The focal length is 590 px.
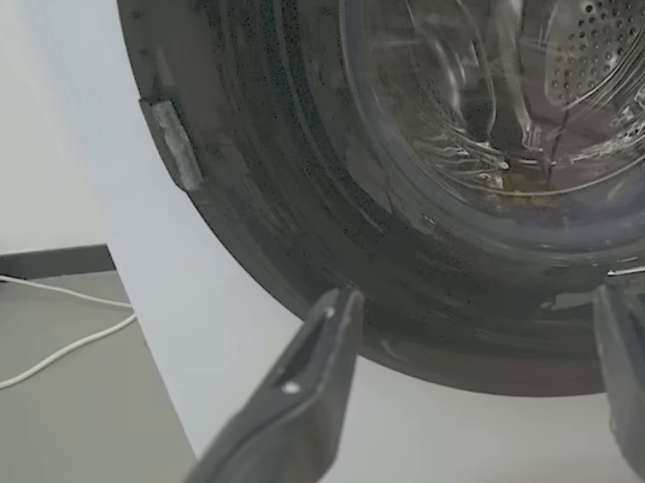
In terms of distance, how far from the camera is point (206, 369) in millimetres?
479

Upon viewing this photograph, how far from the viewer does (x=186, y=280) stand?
435mm

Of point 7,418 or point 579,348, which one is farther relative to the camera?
point 7,418

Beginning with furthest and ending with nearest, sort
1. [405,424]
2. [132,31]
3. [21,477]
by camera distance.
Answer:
[21,477] → [405,424] → [132,31]

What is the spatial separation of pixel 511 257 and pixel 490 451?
0.708ft

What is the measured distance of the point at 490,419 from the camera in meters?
0.498

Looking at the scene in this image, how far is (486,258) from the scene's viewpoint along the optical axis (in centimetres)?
41.0

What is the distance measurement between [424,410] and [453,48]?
292 mm

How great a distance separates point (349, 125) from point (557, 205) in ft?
0.552

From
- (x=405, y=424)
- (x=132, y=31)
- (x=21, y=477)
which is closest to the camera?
(x=132, y=31)

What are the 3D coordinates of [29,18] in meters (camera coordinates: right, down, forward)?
(-0.145, -0.113, 0.352)

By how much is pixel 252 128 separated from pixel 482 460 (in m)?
0.370

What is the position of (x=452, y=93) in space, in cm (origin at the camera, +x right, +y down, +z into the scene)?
(8.6, -10.1, 39.6)

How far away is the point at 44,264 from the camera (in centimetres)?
120.6

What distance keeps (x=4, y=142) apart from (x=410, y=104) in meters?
0.871

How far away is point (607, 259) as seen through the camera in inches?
15.65

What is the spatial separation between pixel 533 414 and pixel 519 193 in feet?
0.682

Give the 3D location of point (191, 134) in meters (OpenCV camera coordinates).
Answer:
(-0.066, -0.057, 0.348)

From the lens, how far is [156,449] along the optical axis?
2.648ft

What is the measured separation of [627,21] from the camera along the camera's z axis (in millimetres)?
363

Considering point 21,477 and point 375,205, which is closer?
point 375,205

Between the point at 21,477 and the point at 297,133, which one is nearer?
the point at 297,133

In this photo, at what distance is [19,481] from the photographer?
0.810m
